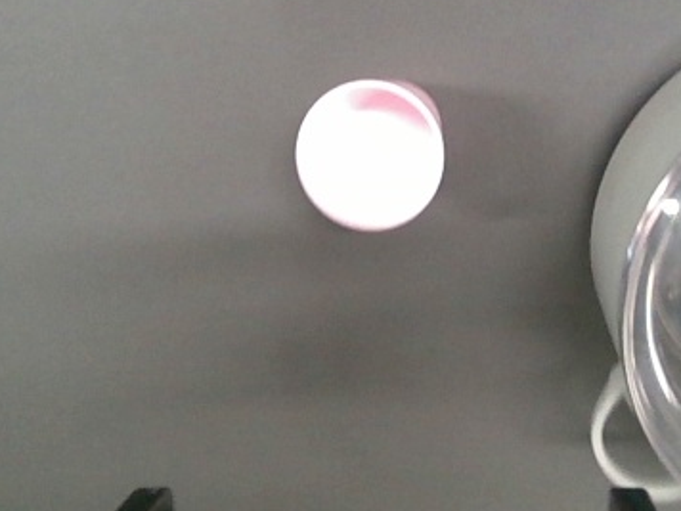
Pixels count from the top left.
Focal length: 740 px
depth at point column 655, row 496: 38.0 centimeters.
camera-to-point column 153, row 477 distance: 59.0 centimeters.
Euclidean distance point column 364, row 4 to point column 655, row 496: 32.2 centimeters.
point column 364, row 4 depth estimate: 43.5 centimeters.
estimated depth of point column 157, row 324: 54.1 centimeters.
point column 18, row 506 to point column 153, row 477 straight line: 12.6 centimeters.
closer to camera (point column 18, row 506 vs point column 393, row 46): Point column 393, row 46.
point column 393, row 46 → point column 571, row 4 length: 10.6 centimeters.
